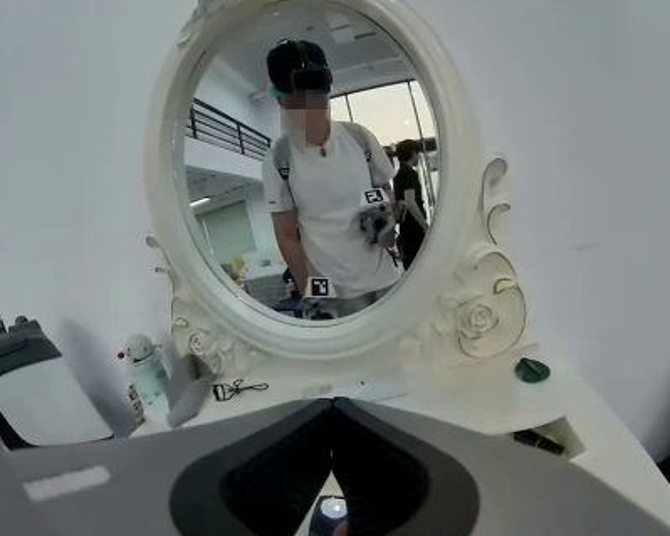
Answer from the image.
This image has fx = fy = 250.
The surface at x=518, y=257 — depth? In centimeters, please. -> Approximately 35.1 cm.
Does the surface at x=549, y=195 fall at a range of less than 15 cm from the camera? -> No.
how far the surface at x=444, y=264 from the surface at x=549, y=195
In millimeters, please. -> Approximately 216 mm.
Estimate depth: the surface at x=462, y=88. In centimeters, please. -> Approximately 28.2 cm.
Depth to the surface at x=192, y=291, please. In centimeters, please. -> Approximately 43.2 cm.
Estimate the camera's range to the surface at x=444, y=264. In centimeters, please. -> Approximately 34.2 cm.
